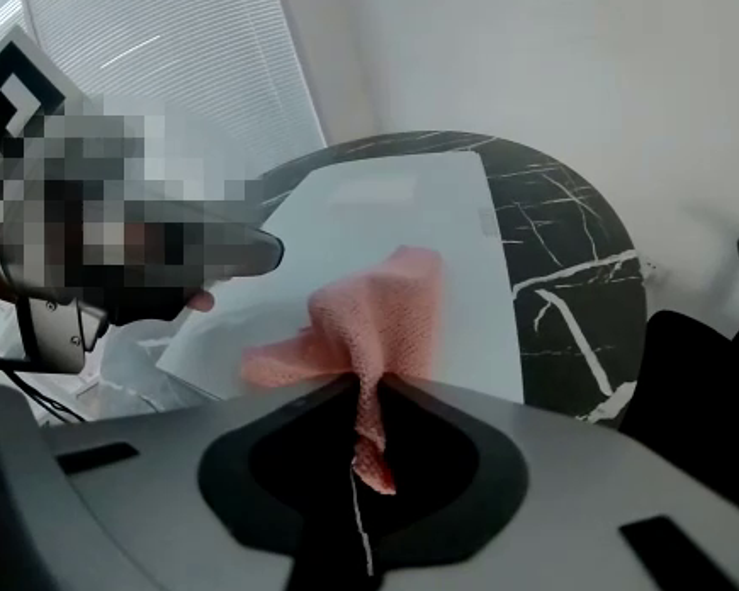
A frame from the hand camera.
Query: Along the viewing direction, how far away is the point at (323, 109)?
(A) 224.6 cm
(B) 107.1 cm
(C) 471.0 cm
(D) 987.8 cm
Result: (B) 107.1 cm
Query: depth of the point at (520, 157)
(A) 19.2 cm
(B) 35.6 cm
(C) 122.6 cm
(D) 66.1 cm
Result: (B) 35.6 cm
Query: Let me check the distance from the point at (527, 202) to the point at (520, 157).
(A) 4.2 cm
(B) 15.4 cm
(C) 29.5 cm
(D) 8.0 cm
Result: (B) 15.4 cm
